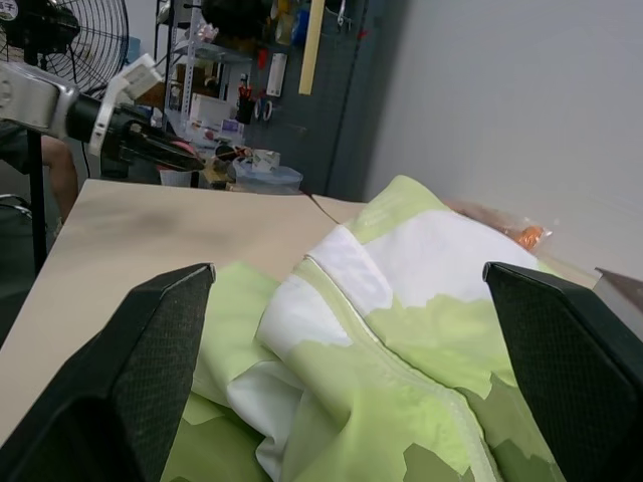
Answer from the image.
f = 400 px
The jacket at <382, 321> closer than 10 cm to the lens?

no

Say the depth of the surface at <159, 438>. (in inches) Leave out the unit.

2.7

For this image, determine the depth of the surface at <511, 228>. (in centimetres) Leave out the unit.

60.9

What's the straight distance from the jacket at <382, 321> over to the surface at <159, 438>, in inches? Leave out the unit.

6.6

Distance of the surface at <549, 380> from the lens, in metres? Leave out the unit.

0.075

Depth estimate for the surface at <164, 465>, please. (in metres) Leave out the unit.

0.070

